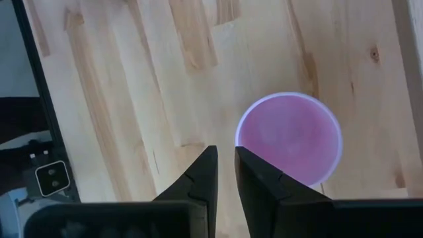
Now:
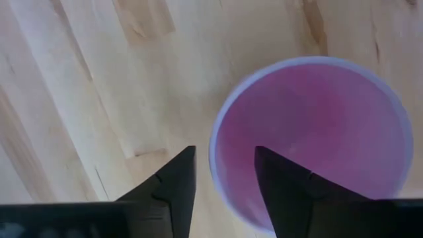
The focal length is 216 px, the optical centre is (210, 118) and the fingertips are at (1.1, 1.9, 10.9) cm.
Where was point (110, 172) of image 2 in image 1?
[162, 156]
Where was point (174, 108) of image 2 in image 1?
[211, 113]
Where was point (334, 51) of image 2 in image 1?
[322, 86]
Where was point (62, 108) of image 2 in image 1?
[138, 110]
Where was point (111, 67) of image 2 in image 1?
[173, 85]
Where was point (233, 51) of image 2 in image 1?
[254, 80]
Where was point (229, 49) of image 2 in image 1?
[251, 79]
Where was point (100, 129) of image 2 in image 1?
[160, 126]
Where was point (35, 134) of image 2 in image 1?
[117, 126]
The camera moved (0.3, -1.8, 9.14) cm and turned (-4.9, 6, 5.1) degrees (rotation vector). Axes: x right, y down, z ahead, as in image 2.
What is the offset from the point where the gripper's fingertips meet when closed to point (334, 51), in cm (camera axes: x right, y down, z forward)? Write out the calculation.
Match in image 1: (322, 86)
Lens distortion: small
With the camera's turn undone = (322, 86) rotated by (4.9, -6, -5.1) degrees = (292, 60)
Parallax in x = 292 - 334 = -42 px
Pixels from centre = 292 - 210 = 82 px
Depth = (focal length * move right - pixels from centre * move ahead) / parallax = (216 * 0.3 - 82 * 9.14) / (-42) = (64.8 - 749.48) / (-42) = -684.68 / (-42) = 16.3 cm
Right of the camera = (x - centre x) * depth / focal length = (334 - 210) * 16.3 / 216 = 9.4 cm
Down from the camera = (y - centre y) * depth / focal length = (51 - 118) * 16.3 / 216 = -5.1 cm
From the fingertips = (right, down, depth) - fingertips = (9.4, -5.1, 16.3) - (1.1, 1.9, 10.9) = (8.3, -7.0, 5.4) cm
If I closed now, would that point be between the fingertips? no
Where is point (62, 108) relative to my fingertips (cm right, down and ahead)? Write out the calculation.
Match in image 1: (138, 110)
Lens distortion: small
With the camera's turn undone = (138, 110) rotated by (4.9, -6, -5.1) degrees = (110, 98)
Parallax in x = 110 - 62 = 48 px
Pixels from centre = 110 - 210 = -100 px
Depth = (focal length * move right - pixels from centre * move ahead) / parallax = (216 * 0.3 - (-100) * 9.14) / 48 = (64.8 - (-914)) / 48 = 978.8 / 48 = 20.4 cm
Right of the camera = (x - centre x) * depth / focal length = (62 - 210) * 20.4 / 216 = -14.0 cm
Down from the camera = (y - centre y) * depth / focal length = (108 - 118) * 20.4 / 216 = -0.9 cm
From the fingertips = (right, down, depth) - fingertips = (-14.0, -0.9, 20.4) - (1.1, 1.9, 10.9) = (-15.1, -2.8, 9.5) cm
If I closed now, would that point be between the fingertips? no
